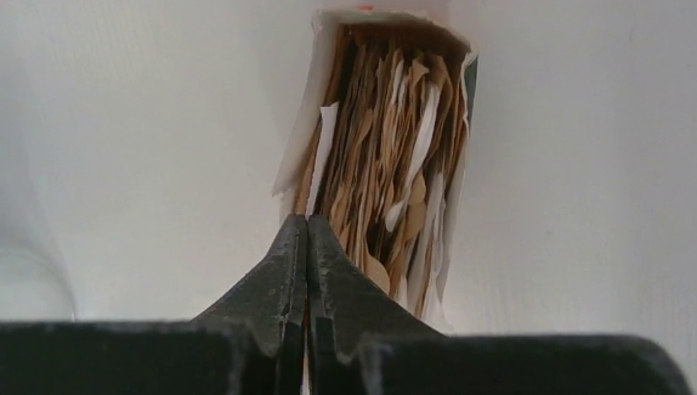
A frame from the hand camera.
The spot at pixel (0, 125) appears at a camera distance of 335 mm.
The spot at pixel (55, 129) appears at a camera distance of 331 mm.
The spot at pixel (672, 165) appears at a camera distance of 289 mm.
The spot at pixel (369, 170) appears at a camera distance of 191 mm.
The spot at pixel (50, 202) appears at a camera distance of 346 mm.
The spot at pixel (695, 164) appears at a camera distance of 287 mm.
